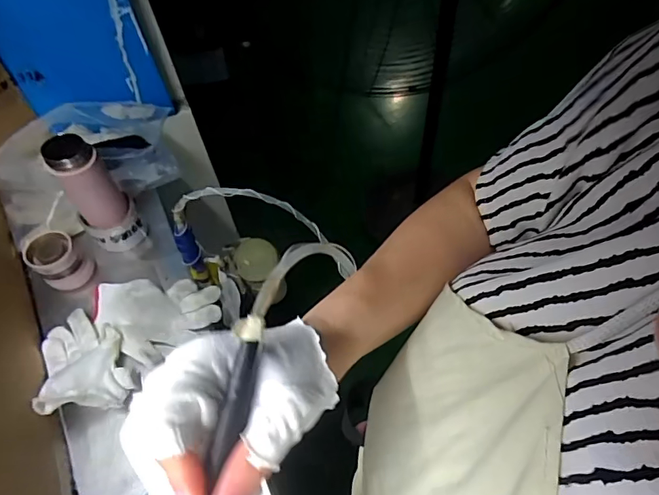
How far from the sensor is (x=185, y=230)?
615 mm

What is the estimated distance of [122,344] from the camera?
0.668m

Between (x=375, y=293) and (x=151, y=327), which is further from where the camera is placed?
(x=151, y=327)

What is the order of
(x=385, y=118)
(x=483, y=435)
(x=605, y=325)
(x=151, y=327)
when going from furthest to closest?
(x=385, y=118) > (x=151, y=327) > (x=483, y=435) > (x=605, y=325)

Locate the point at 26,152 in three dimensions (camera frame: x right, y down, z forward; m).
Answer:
(-0.406, -0.123, 0.702)

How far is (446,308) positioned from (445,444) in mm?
76

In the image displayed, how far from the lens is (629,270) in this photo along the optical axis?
0.577 ft

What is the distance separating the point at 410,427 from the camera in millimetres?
257

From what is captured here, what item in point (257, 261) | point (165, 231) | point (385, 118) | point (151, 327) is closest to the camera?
point (151, 327)

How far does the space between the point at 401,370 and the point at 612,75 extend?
0.658 feet

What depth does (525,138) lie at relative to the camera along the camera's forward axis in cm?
30.8

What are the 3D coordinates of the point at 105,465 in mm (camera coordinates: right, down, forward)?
(-279, 277, 589)

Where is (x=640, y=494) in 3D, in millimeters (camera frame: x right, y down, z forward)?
(102, 81, 131)

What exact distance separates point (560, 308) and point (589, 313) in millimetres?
12

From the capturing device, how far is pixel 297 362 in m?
0.234

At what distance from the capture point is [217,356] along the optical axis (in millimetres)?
224

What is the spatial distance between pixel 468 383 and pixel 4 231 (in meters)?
0.790

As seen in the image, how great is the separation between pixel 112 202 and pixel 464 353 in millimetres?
646

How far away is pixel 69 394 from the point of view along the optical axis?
23.44 inches

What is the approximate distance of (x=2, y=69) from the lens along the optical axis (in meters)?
0.770

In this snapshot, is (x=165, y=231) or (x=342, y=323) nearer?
(x=342, y=323)

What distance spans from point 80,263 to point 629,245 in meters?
0.762

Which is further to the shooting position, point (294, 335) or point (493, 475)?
point (294, 335)
